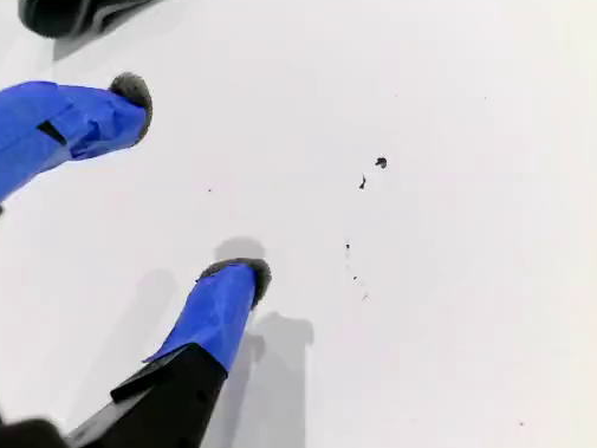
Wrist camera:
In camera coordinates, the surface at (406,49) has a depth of 16.6cm.
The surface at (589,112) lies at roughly 13.6cm from the camera.
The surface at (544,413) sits 12.1cm from the camera.
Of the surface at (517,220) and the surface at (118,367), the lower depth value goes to the surface at (517,220).
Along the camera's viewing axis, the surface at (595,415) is 11.7cm out.
